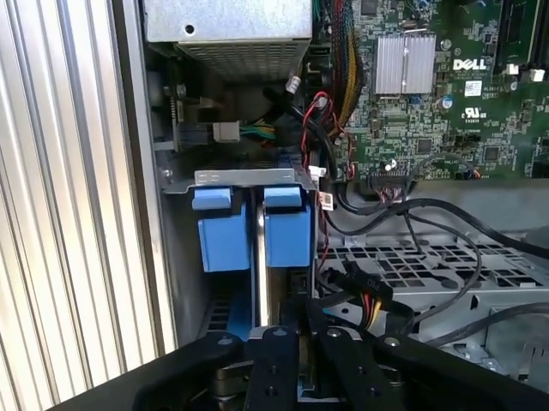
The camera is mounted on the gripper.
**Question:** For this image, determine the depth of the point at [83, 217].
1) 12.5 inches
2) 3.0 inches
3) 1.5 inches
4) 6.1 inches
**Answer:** 1

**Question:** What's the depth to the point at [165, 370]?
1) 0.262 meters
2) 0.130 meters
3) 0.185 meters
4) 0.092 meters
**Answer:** 4

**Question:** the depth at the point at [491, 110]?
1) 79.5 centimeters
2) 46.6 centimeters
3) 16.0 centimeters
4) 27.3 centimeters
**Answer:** 4

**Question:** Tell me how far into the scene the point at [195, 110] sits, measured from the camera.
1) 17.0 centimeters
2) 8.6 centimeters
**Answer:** 1

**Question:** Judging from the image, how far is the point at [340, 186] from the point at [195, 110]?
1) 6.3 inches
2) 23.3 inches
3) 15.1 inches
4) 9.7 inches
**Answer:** 1

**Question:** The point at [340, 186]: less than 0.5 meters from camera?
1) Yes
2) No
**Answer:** 1

